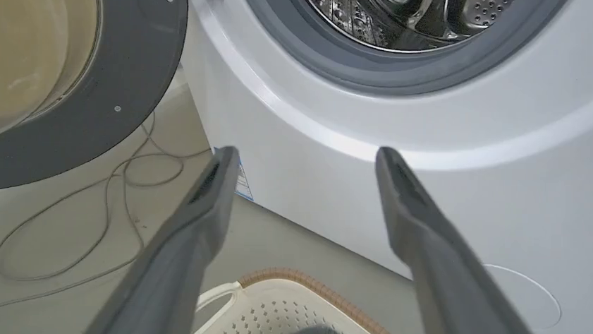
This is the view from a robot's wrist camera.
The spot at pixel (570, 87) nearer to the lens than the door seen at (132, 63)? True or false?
True
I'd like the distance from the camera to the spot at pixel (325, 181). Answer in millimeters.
487 mm from the camera.
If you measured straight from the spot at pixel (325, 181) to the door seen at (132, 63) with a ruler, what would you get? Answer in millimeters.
I get 288 mm.
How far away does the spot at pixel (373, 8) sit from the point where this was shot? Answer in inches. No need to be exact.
It's about 27 in away.
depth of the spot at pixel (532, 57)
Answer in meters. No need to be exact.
Roughly 0.26 m from the viewpoint.
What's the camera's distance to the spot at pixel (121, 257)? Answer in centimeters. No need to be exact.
Somewhere near 65 cm.
